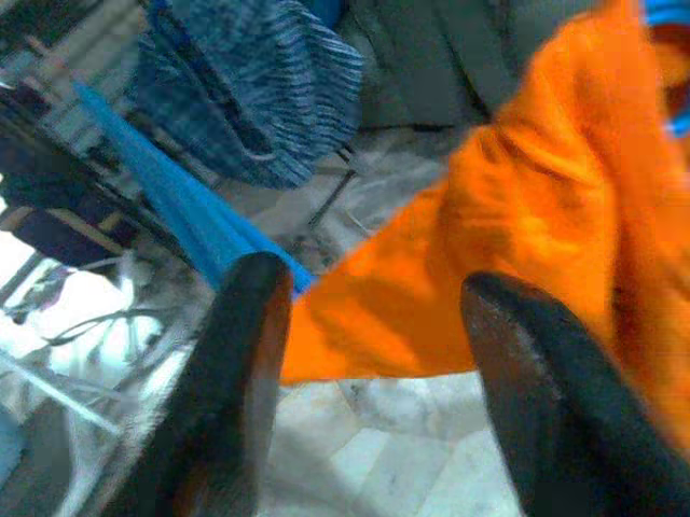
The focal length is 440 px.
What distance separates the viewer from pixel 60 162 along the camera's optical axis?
1.016 meters

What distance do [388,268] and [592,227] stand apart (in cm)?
9.0

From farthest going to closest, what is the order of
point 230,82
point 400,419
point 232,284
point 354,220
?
point 354,220
point 400,419
point 230,82
point 232,284

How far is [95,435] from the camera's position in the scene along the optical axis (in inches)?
32.55

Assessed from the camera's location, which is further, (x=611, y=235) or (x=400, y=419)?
(x=400, y=419)

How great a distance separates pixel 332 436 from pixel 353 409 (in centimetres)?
7.2

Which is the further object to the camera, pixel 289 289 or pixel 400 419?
pixel 400 419

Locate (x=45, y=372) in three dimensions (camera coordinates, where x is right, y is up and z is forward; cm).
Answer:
(-60.6, -22.8, 86.5)

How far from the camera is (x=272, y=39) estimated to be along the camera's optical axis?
2.307 ft

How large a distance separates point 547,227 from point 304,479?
3.122 feet

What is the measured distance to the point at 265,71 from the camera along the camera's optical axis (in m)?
0.756

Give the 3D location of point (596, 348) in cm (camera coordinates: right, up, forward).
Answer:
(3.7, -1.3, 6.4)

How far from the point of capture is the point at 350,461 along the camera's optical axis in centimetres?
90.3

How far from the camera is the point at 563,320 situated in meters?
0.070

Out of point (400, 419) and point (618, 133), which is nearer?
point (618, 133)

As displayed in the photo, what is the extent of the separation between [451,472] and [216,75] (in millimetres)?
823

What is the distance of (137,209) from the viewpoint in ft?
3.557

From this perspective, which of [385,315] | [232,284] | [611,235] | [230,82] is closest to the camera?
[232,284]

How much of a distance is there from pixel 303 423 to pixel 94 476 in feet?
1.409

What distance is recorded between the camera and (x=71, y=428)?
80.3 cm

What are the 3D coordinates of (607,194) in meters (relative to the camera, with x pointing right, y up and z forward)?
(0.064, 0.016, 0.106)

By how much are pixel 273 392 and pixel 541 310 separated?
5.0cm

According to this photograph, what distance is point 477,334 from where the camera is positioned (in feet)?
0.319
